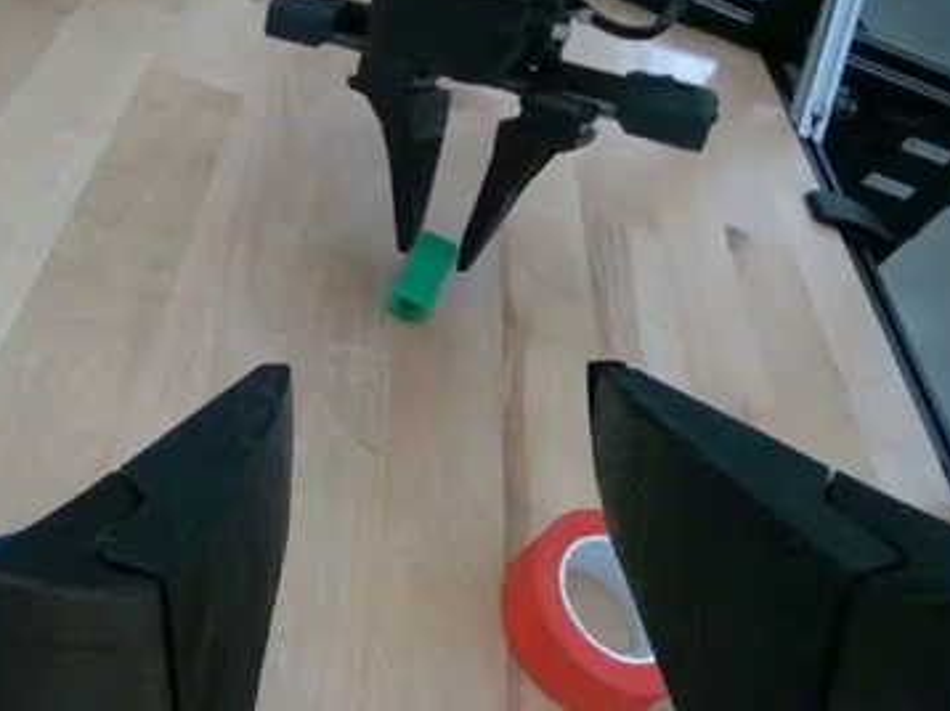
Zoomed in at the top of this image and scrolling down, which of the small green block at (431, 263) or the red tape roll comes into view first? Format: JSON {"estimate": "the small green block"}
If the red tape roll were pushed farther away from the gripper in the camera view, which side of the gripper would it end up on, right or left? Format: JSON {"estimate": "right"}
